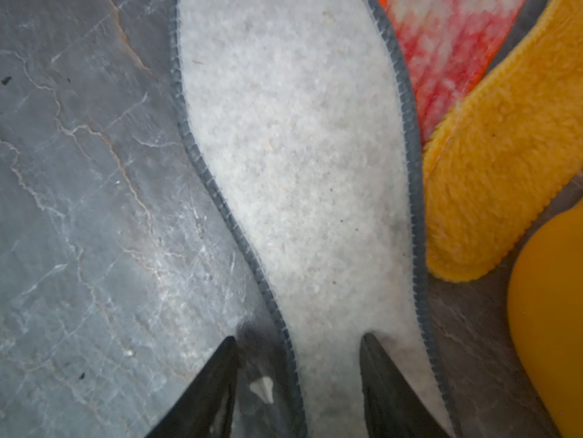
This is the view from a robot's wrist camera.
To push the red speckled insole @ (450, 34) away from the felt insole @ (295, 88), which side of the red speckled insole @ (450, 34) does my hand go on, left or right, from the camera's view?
left

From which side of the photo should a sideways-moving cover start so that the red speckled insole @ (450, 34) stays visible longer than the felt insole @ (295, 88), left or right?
left

